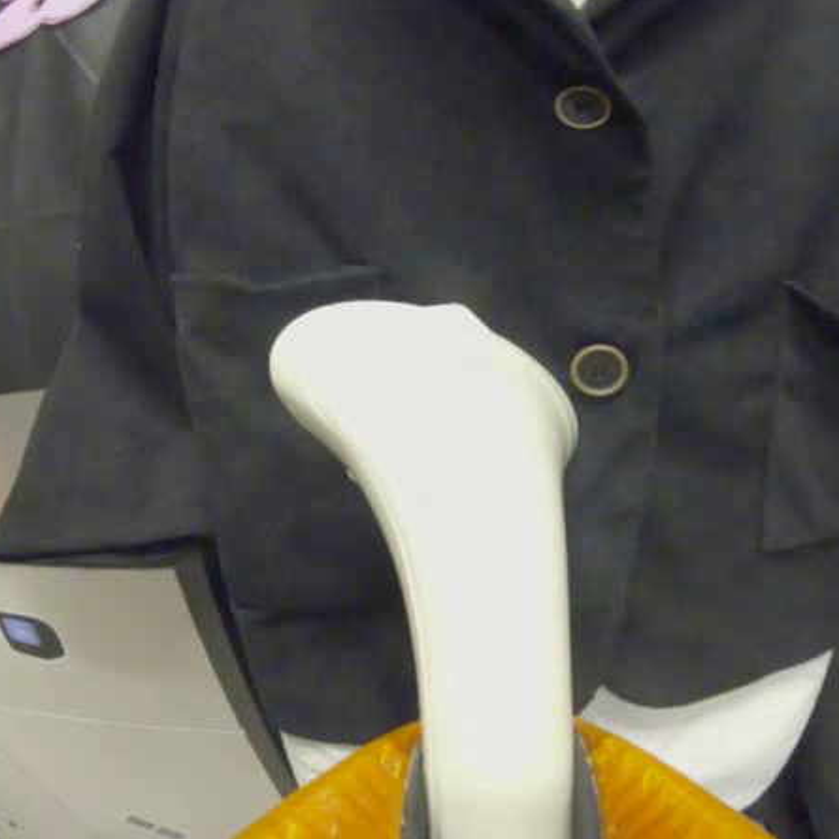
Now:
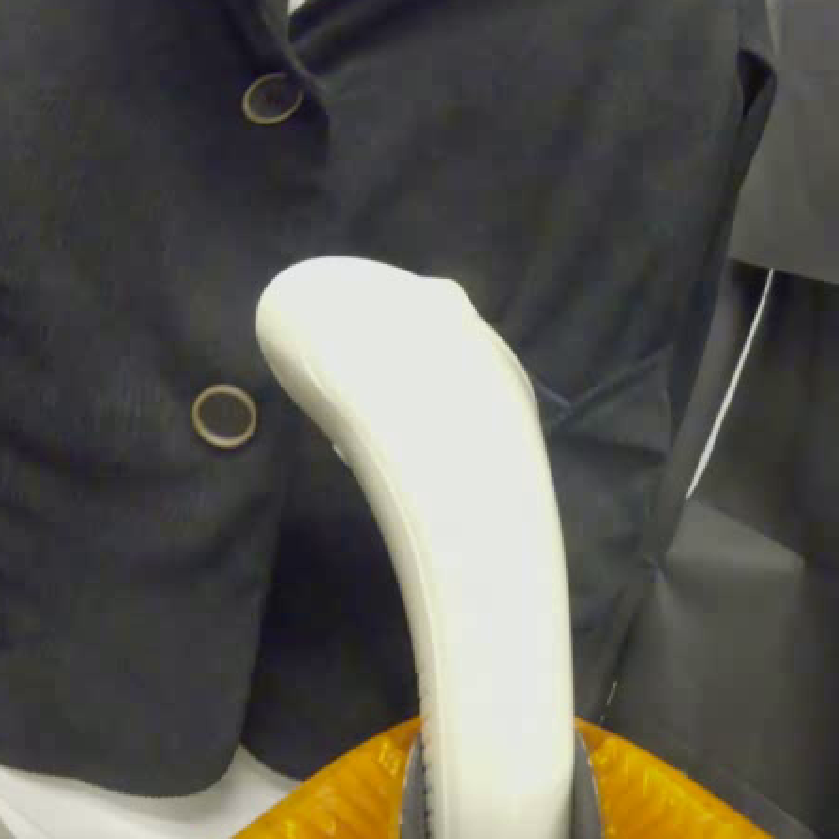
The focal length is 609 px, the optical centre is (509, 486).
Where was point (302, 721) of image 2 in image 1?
[653, 644]
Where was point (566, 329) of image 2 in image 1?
[827, 278]
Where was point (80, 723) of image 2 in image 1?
hidden
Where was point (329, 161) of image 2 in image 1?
[650, 158]
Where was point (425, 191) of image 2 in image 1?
[715, 180]
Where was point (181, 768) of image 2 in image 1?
hidden
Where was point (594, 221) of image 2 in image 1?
[831, 196]
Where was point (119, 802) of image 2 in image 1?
hidden
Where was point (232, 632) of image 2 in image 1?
[606, 563]
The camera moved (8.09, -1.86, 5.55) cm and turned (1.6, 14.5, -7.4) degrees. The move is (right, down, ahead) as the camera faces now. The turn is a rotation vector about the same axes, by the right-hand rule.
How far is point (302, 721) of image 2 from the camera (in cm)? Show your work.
Match in image 1: (653, 644)
Lens distortion: too large to triangulate
Depth ≈ 25.4 cm
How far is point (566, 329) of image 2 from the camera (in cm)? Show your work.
Match in image 1: (827, 278)
Lens distortion: too large to triangulate
Depth ≈ 23.6 cm
